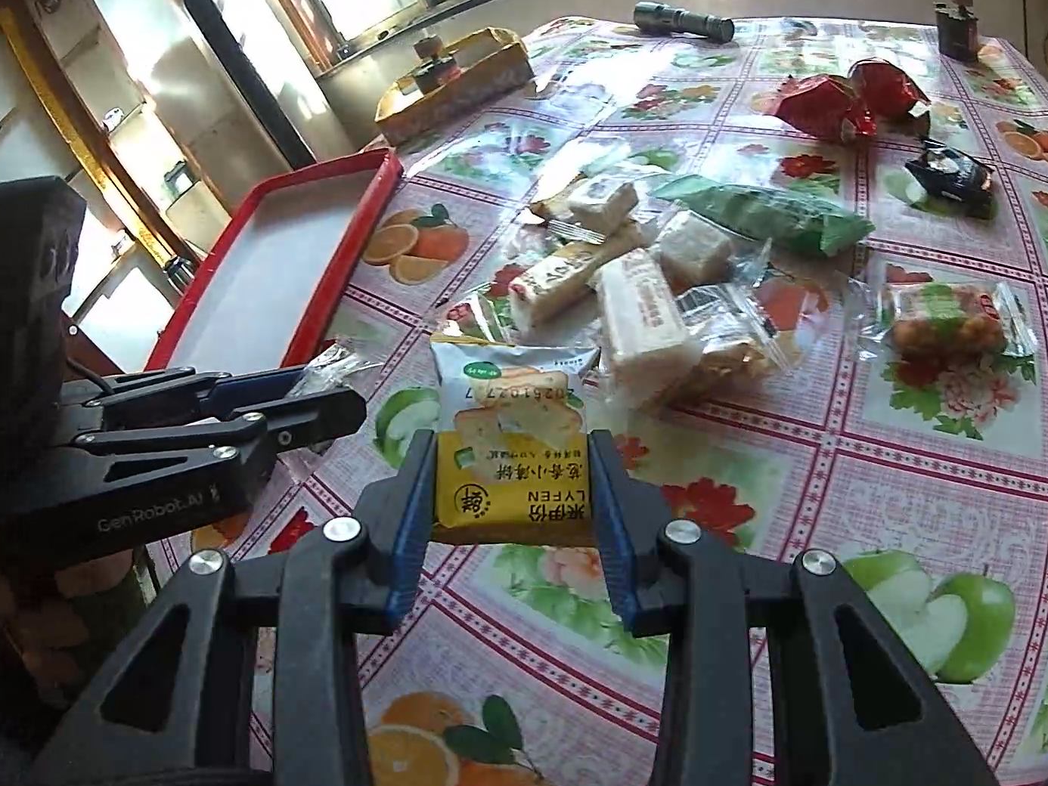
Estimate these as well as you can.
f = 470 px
### In the picture, if the yellow cracker packet at (512,478) slid a little to the left, would the sideways gap between the yellow cracker packet at (512,478) and the green packet at (810,226) widen?
a. yes
b. no
a.

### With sorted(objs, key=lambda o: -o.x), would the green packet at (810,226) appear before or after a detection at the image's centre column?
a. after
b. before
b.

### Which of the yellow cracker packet at (512,478) or the green packet at (810,226) survives longer if the picture is cropped upward from its bottom?
a. the yellow cracker packet
b. the green packet
b.

